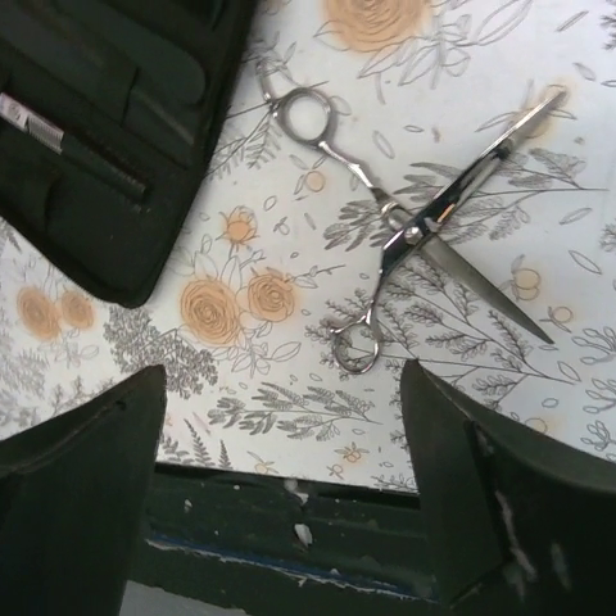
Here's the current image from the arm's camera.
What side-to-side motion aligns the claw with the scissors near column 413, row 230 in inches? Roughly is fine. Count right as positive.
2
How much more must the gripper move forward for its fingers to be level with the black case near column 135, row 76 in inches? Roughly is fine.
6
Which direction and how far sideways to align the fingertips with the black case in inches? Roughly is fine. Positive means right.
-3
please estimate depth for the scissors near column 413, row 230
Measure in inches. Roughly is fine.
8
